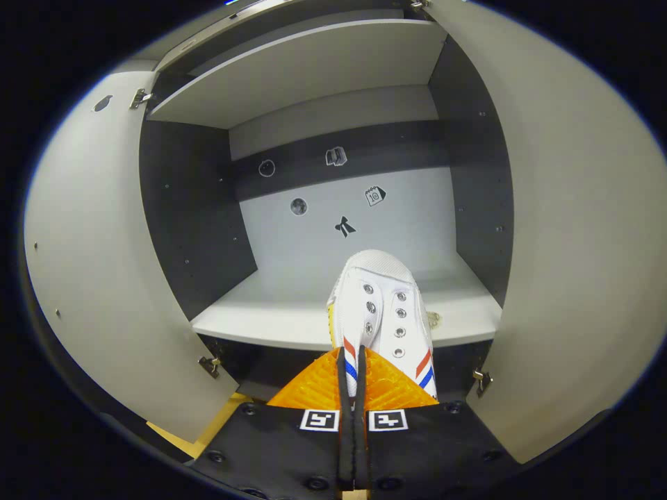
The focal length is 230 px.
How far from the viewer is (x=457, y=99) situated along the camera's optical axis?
20.9cm

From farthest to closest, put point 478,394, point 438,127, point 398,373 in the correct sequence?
point 438,127 > point 478,394 > point 398,373

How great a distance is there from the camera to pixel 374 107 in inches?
14.00

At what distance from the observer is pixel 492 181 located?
0.20 meters

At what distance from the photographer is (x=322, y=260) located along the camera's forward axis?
50.5 centimetres

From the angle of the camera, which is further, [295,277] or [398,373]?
[295,277]

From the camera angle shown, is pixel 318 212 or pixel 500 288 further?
pixel 318 212

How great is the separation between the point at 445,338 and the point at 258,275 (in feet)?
1.42

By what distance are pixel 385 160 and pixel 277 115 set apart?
0.27m

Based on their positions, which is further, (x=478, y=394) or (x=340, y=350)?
(x=478, y=394)

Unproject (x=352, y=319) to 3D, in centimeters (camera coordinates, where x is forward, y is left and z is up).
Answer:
(14.3, -1.2, -5.3)

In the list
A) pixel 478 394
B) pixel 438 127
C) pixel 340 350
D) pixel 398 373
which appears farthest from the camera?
pixel 438 127

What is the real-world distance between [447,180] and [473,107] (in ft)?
0.72

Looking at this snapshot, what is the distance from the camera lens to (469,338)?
7.53 inches

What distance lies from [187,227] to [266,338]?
0.27 metres

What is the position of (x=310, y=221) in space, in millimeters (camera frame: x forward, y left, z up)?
(477, 49, 69)

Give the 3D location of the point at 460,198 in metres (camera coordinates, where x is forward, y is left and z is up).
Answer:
(0.352, -0.230, 0.111)

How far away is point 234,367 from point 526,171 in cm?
55.7

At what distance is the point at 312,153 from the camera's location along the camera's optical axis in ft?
1.38

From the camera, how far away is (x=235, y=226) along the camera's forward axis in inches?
19.07

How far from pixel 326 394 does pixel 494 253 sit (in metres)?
0.27

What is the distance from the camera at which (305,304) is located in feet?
1.12

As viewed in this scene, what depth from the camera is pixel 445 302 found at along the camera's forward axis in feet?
0.88
